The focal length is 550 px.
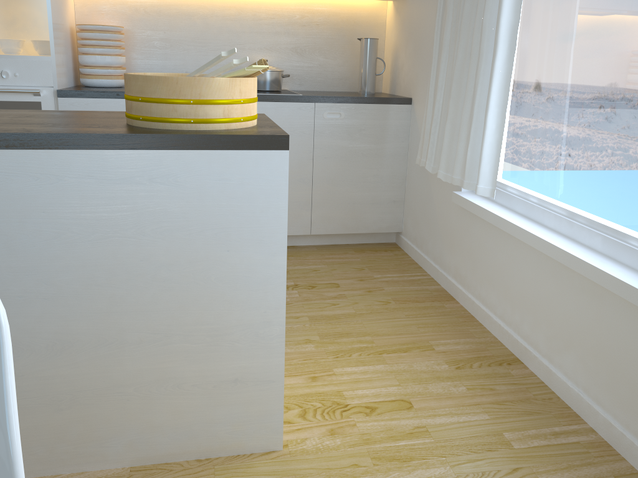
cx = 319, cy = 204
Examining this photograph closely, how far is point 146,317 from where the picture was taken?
1.47 meters

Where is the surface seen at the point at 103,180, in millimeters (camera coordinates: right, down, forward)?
(-531, -59, 1360)

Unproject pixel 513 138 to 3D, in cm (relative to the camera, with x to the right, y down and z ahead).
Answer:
(86, -29, 243)

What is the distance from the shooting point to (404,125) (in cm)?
337

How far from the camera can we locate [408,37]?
3.38 m

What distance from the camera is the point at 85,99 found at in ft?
9.75

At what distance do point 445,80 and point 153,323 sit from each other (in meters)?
1.86

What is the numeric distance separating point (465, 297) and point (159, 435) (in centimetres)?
163

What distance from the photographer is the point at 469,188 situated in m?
2.41

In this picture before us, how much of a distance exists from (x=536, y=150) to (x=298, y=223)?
156 cm

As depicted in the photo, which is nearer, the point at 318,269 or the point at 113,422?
the point at 113,422

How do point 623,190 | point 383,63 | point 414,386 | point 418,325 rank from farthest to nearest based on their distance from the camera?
point 383,63
point 418,325
point 414,386
point 623,190

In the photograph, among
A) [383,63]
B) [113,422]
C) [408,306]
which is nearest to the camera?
[113,422]

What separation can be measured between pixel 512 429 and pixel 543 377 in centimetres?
36

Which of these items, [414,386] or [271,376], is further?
[414,386]

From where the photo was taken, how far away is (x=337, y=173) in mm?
3364

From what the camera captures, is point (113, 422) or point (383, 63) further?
point (383, 63)

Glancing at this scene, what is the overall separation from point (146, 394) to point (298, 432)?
0.50 meters

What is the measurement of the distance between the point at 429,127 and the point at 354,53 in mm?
1134

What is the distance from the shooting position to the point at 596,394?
1805 millimetres

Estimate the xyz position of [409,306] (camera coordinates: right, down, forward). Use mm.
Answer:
(442, 499, 2687)

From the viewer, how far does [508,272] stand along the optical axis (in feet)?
7.60

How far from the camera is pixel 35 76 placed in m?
2.91
